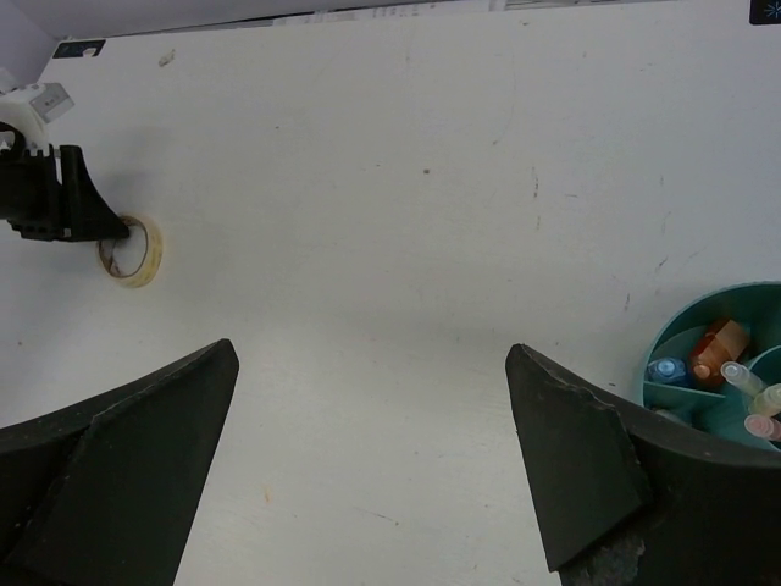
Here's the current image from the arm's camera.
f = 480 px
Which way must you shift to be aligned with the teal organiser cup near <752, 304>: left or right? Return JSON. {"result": "right"}
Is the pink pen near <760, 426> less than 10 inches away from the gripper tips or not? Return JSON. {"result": true}
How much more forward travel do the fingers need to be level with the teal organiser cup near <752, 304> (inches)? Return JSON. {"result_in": 4.2}
